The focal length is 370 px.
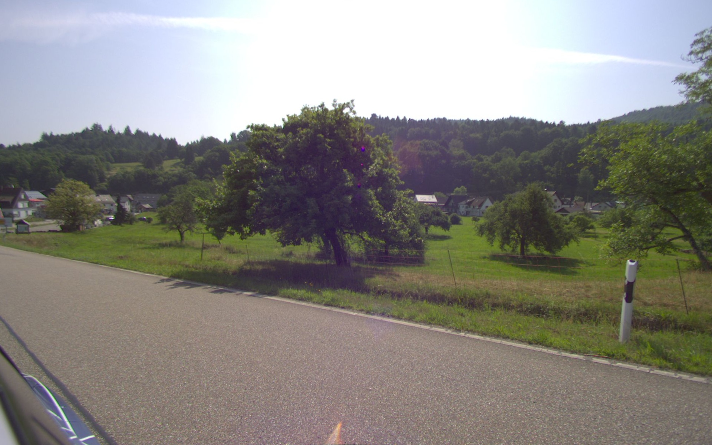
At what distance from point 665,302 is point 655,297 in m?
0.18

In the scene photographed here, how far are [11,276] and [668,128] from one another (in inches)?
1022

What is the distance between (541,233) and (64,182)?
88572 mm

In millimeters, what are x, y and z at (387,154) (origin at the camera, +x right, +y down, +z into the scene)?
(1461, -2548, 14567)

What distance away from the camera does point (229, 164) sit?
12.1 meters

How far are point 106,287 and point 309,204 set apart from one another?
5.47 meters

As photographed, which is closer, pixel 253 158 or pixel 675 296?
pixel 675 296

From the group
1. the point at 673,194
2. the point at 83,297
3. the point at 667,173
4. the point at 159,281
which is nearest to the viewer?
the point at 83,297

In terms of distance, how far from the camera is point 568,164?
21513 millimetres

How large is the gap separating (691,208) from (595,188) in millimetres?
5467

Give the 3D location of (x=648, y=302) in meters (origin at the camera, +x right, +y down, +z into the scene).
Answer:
(4.85, 1.29, 6.03)

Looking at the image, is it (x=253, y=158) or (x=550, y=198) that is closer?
(x=253, y=158)

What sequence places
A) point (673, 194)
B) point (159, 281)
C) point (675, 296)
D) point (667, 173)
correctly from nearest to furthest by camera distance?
point (675, 296), point (159, 281), point (667, 173), point (673, 194)

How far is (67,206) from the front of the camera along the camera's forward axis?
73691 mm

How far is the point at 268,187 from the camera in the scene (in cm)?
1143

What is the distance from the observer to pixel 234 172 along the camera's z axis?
40.5 ft

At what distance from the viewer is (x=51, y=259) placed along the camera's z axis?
59.7ft

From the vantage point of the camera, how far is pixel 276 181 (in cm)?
1140

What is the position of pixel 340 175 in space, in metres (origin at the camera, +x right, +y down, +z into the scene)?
(-0.31, -1.40, 11.61)

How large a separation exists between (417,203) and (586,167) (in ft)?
48.3

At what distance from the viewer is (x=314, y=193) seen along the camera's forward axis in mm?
12019

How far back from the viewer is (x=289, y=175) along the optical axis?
1398 cm

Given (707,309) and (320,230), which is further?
(320,230)
